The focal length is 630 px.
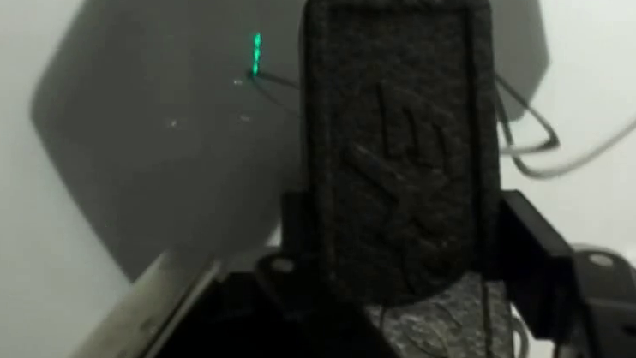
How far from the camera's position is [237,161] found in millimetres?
236

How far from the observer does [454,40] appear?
166mm

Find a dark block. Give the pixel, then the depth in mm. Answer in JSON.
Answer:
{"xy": [401, 114], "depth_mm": 160}

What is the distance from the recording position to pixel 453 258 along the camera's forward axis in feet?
0.505

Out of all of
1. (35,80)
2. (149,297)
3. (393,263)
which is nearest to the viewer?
(149,297)

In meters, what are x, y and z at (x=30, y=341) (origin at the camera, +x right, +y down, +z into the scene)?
(-0.112, 0.063, 0.244)

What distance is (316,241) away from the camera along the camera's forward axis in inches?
5.85

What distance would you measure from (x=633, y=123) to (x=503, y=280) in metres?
0.110

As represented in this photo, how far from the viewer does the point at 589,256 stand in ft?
0.424

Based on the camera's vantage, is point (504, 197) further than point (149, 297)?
Yes

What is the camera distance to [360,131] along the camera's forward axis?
15.9 cm

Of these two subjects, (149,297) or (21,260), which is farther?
(21,260)

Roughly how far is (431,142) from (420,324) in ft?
0.146

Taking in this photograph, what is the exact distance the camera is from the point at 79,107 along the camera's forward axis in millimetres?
230

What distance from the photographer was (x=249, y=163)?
0.774ft

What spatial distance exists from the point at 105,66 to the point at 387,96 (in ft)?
0.391

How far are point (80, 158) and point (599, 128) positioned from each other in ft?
0.629

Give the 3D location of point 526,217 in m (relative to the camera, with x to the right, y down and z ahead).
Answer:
(0.049, 0.009, 0.149)
